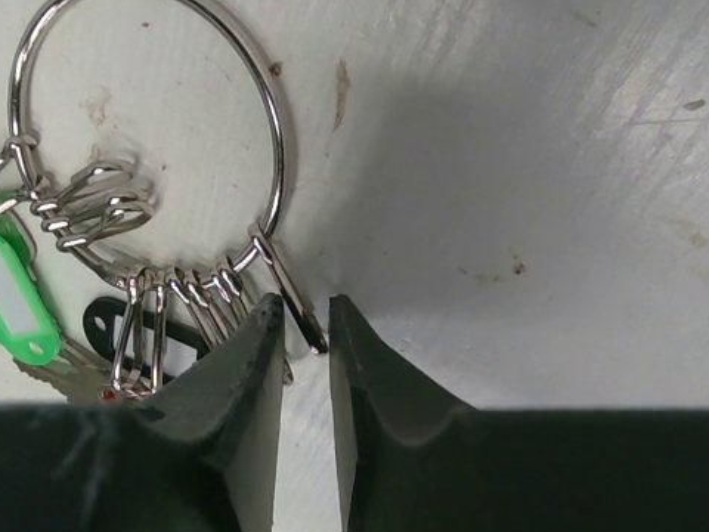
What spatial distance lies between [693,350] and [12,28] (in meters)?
0.19

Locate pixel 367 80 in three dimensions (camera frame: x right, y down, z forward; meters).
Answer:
(0.003, -0.041, 0.126)

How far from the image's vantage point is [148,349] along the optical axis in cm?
17.6

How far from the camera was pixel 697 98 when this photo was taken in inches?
4.40

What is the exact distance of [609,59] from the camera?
113 millimetres

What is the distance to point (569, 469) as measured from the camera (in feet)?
0.11

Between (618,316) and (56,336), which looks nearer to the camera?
(618,316)

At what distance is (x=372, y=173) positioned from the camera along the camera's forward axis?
5.30 inches

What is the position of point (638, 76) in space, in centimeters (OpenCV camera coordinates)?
(5.5, -3.7, 11.3)

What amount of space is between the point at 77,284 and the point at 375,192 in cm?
10.2

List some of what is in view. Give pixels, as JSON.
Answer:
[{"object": "keyring", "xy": [278, 145]}]

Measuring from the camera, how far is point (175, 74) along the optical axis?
137mm

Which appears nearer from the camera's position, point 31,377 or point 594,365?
point 594,365

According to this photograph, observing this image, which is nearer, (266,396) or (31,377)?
(266,396)

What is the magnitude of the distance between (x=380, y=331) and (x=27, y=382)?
5.38 inches

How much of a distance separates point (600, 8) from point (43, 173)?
148 mm

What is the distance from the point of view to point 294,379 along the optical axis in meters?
0.17

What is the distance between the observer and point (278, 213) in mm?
144
